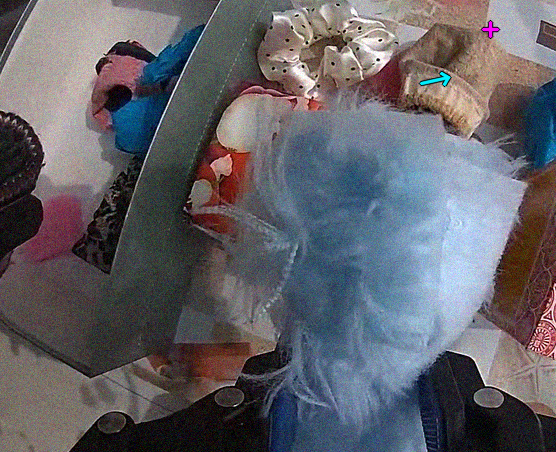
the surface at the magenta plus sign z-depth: 24.5 centimetres.
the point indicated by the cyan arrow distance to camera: 19.6 centimetres.
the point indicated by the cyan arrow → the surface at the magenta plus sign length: 10.5 centimetres.
